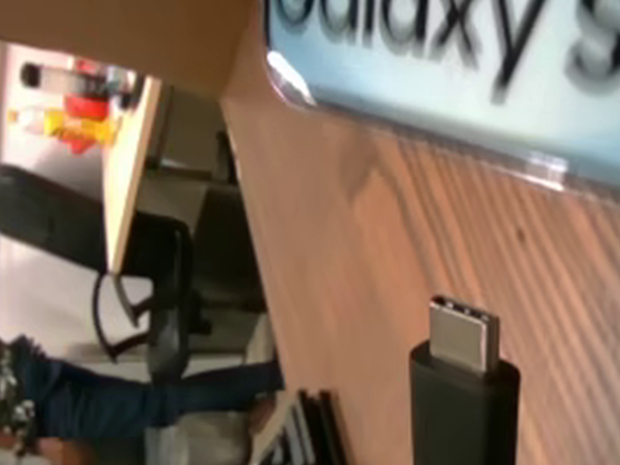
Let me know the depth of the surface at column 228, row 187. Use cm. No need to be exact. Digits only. 210
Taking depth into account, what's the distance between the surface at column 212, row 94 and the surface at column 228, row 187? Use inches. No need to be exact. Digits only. 54
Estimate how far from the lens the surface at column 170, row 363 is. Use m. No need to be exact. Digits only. 2.11
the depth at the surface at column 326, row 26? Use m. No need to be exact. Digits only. 0.08
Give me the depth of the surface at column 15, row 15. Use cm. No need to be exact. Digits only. 66
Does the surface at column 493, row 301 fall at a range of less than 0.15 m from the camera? no
